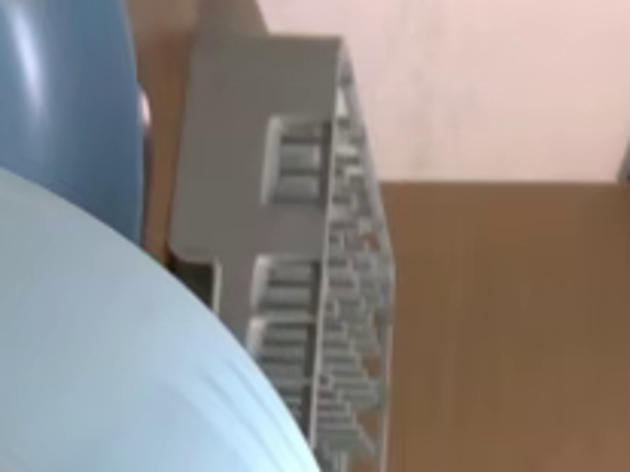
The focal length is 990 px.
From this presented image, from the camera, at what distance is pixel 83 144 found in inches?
16.31

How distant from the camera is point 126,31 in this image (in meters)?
0.408

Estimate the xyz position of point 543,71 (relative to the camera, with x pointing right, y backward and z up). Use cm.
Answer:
(21.4, -93.9, 15.2)

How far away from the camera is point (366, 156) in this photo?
0.863 metres

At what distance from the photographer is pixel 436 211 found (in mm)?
1210

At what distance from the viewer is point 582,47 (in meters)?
0.896

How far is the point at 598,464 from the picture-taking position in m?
1.090

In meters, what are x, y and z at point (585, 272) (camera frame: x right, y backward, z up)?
(0.319, -1.157, -0.044)

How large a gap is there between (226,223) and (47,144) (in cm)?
23.4

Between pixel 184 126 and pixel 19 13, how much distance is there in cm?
27.6

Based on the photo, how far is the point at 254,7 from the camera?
2.780 feet

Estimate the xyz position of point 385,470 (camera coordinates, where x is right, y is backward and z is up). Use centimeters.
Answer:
(8.1, -111.9, -27.1)

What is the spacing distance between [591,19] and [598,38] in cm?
3.6

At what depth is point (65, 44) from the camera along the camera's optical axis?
399 millimetres

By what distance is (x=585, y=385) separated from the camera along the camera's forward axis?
1.118 m
